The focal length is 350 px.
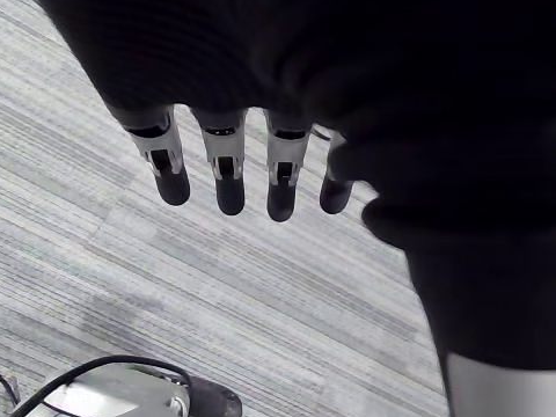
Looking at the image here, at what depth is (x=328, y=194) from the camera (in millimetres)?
159

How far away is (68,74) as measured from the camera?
670 millimetres

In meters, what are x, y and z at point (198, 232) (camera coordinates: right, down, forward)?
(-0.144, 0.045, 0.625)

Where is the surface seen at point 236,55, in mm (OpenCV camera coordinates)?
(-8, -30, 72)

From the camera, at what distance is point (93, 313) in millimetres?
504

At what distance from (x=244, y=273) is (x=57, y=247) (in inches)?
12.09

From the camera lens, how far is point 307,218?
724 millimetres

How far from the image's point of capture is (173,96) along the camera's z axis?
0.090 m

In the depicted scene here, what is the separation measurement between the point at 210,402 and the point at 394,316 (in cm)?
40.1

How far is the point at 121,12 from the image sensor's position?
66 millimetres

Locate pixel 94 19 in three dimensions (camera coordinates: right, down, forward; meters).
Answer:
(-0.034, -0.035, 0.068)

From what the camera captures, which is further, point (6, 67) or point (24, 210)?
point (6, 67)

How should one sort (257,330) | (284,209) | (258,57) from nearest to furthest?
(258,57) < (284,209) < (257,330)

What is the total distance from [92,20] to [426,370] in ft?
2.508

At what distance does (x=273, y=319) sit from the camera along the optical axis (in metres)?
0.602

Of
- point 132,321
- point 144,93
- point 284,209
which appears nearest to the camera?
point 144,93

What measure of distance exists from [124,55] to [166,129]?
0.153ft

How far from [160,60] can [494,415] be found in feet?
0.296

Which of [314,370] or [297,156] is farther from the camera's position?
[314,370]

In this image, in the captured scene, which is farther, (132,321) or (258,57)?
(132,321)

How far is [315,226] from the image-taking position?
722 millimetres

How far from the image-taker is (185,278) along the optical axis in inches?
22.77

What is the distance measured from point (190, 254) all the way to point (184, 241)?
0.085ft
